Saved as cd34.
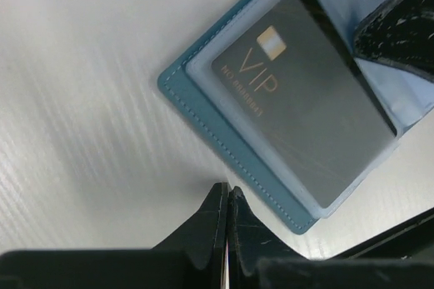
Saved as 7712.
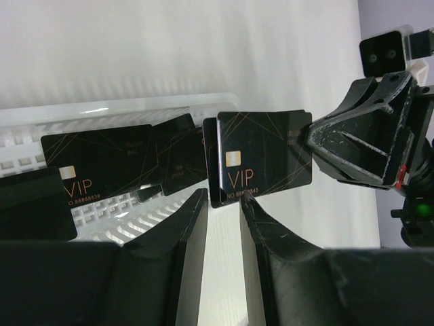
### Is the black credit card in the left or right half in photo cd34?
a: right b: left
a

